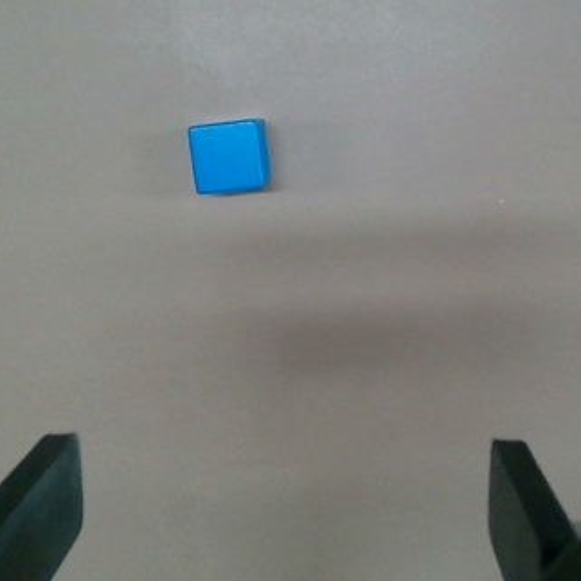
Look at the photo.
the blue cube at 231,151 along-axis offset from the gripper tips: 34.7 cm
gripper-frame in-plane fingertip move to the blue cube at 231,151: Left 6.2 cm, up 5.5 cm
